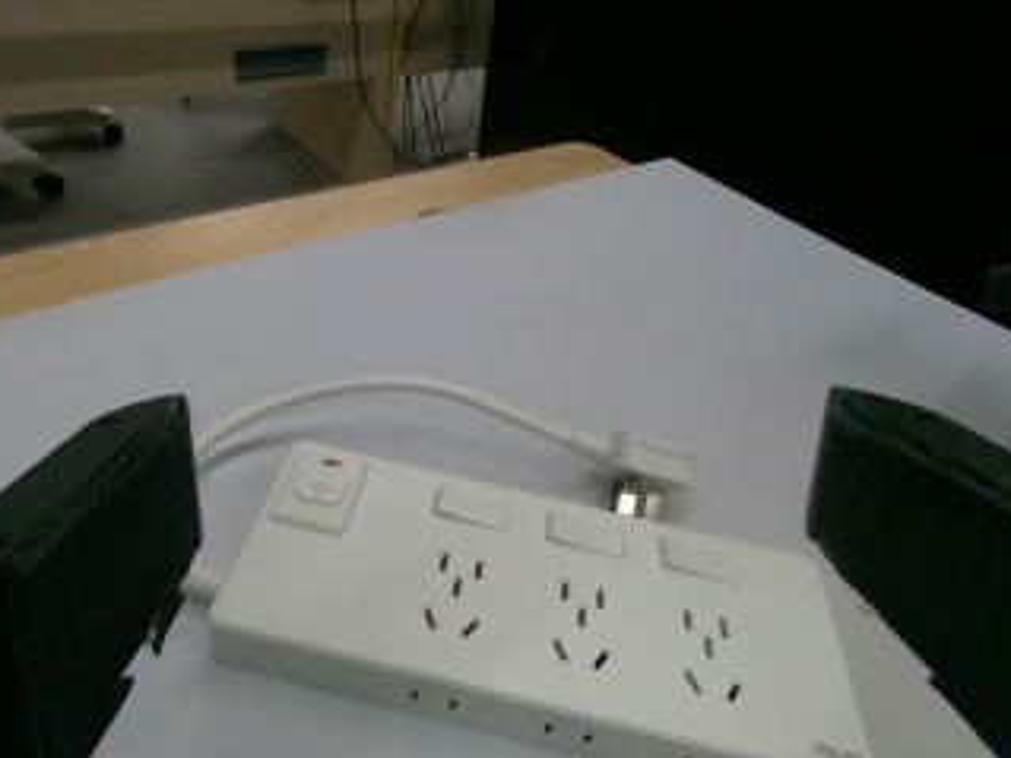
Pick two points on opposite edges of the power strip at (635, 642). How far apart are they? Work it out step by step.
Actual span ≈ 21.1 cm
Edge pixels: (241, 550), (849, 693)
Span in pixels = sqrt((849 - 241)^2 + (693 - 550)^2) = 625 px
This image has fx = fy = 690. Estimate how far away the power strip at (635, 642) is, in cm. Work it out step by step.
Distance = focal length * actual span / span in pixels = 690 * 21.1 / 625 = 23.3 cm
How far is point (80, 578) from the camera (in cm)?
6.7
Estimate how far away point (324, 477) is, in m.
0.265
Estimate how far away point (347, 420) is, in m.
0.329
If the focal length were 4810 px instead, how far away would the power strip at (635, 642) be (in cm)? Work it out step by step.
Distance = focal length * actual span / span in pixels = 4810 * 21.1 / 625 = 162.4 cm
